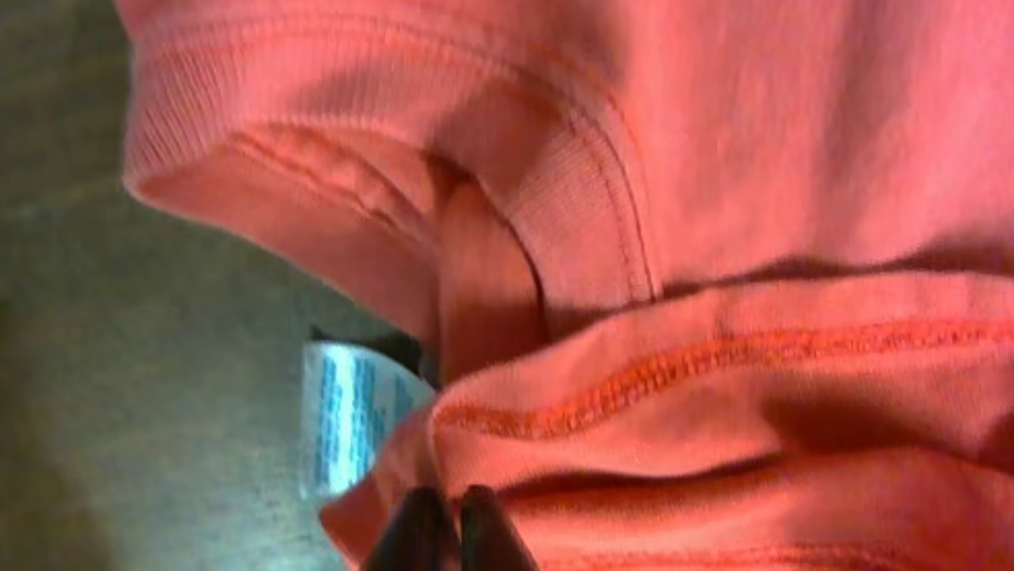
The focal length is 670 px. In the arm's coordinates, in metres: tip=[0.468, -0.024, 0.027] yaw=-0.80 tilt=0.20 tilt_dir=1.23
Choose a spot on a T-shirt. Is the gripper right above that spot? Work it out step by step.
T-shirt: pixel (685, 151)
Where the gripper would land: (453, 488)
Gap right in the picture ≈ 0.035 m
Gap up in the picture ≈ 0.050 m
Picture right, in the arm's axes = (cos(yaw), sin(yaw)) = (cos(-0.80), sin(-0.80)) = (0.697, -0.717)
Picture up, in the arm's axes = (-sin(yaw), cos(yaw)) = (0.717, 0.697)
Move = gap right × picture right + gap up × picture up = 0.035 × (0.697, -0.717) + 0.050 × (0.717, 0.697) = (0.060, 0.010) m
Goal = tip + move = (0.468, -0.024) + (0.060, 0.010) = (0.528, -0.014) m
Distance to move = √(0.060² + 0.010²) = 0.061 m
Lined up (within 0.02 m)? 0.061 ≥ 0.02, so no
